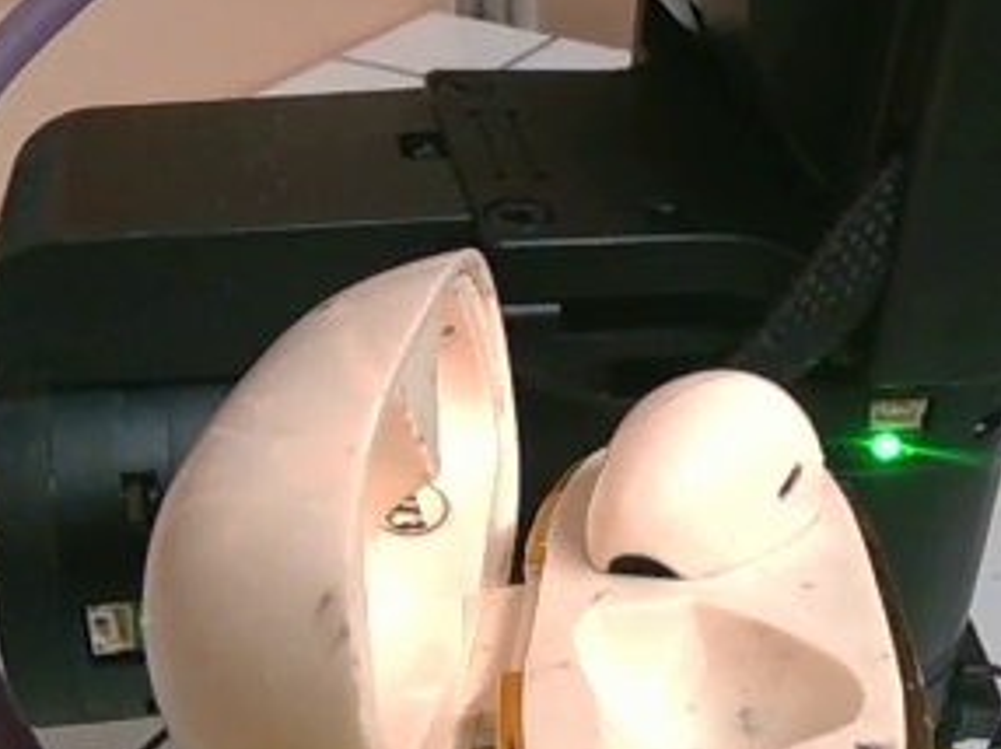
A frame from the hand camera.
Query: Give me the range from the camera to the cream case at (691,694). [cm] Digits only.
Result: 7.9
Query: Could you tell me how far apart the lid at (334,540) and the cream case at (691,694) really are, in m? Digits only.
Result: 0.026
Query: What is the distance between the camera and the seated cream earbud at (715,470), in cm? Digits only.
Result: 8.7
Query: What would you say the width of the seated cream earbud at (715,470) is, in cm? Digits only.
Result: 1.5
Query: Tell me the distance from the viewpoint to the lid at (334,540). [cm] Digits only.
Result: 6.2
